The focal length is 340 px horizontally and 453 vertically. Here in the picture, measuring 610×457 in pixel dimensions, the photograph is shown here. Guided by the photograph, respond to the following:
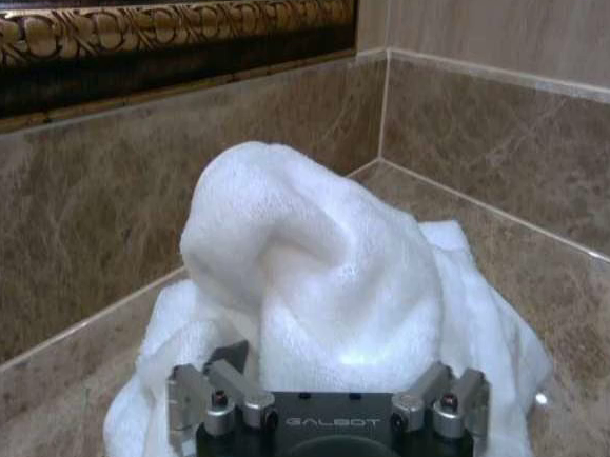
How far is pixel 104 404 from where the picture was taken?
0.231 m

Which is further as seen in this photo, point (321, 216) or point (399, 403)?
point (321, 216)

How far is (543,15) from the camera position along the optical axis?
362 millimetres

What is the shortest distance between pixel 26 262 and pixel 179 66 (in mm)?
155

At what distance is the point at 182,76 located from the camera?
0.286m

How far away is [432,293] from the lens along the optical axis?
17.6cm

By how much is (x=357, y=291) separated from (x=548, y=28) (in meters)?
0.351

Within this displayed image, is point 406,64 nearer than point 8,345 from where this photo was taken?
No

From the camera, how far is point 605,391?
249 mm

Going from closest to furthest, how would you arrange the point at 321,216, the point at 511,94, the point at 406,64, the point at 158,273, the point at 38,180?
the point at 321,216
the point at 38,180
the point at 158,273
the point at 511,94
the point at 406,64

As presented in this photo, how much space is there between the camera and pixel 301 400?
138 millimetres

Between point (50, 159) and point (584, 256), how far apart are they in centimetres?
49.3

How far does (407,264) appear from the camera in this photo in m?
0.174

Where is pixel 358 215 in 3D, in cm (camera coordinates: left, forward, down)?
(-2.7, 17.4, -0.5)

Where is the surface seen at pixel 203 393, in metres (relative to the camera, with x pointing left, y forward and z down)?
(0.039, 0.130, 0.048)

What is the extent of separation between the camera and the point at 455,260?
0.677 ft

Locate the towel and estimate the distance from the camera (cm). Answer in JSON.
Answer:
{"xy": [311, 269], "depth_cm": 16.8}

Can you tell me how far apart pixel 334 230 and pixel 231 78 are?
20.1 centimetres
